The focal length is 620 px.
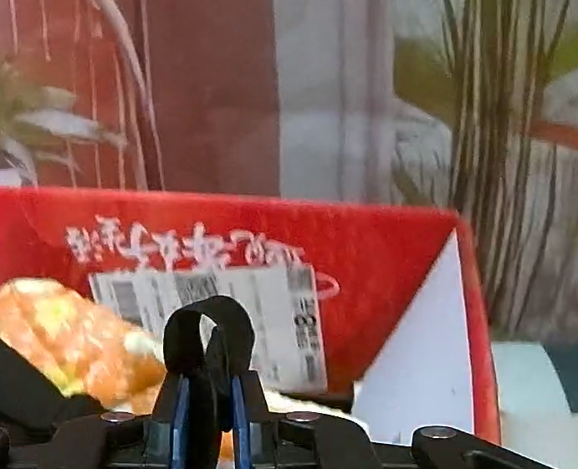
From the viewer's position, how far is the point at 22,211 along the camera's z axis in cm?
34.0

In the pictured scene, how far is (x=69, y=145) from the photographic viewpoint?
0.555 meters

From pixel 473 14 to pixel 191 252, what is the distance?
28.7 centimetres

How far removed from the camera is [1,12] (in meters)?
0.505

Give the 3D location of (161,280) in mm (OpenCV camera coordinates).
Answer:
(-69, 25, 337)

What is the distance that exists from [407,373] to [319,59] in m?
0.298

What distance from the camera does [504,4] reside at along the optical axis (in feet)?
1.416

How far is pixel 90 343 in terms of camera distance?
0.786 ft

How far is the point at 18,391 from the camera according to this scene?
0.186 m

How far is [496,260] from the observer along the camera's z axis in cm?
52.0

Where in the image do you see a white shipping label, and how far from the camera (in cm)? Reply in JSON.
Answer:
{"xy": [280, 326], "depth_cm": 33.1}

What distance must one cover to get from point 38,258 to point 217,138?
8.76 inches

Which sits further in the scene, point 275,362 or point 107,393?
point 275,362

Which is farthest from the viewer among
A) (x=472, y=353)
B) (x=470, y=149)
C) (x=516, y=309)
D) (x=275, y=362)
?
(x=516, y=309)

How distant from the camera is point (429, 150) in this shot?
1.630 ft

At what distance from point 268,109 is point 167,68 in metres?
0.092

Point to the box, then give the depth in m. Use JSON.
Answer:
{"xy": [406, 242], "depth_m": 0.303}

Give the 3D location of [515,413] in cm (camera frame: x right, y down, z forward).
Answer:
(14.1, 10.8, 35.4)

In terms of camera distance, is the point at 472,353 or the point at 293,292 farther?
the point at 293,292
